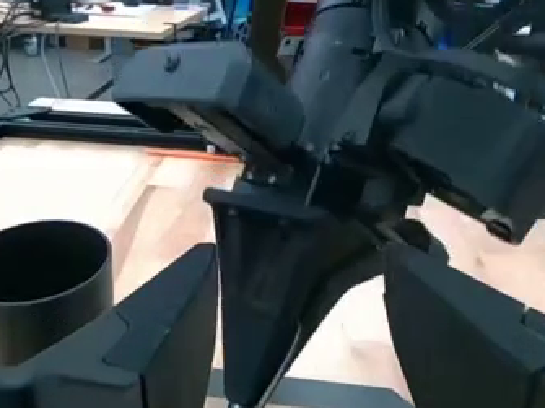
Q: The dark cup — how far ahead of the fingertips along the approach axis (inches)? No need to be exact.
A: That'd be 7 inches.
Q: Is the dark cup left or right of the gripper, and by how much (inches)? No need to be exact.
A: That's 6 inches to the left.
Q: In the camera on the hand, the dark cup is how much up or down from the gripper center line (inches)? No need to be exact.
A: Moving 4 inches down aligns it.
